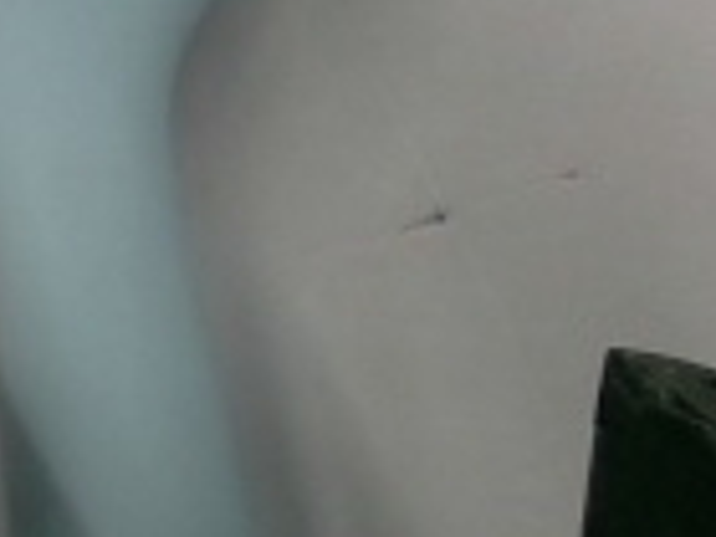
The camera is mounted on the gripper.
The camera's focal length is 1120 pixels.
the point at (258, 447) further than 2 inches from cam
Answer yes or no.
Yes.
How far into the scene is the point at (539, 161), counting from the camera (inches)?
5.7 inches.
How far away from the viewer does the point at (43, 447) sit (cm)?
10.6 centimetres.
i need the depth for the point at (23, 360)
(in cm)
10.6 centimetres.
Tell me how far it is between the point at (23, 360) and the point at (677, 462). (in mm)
60 millimetres.
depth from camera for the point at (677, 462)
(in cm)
8.9 centimetres.
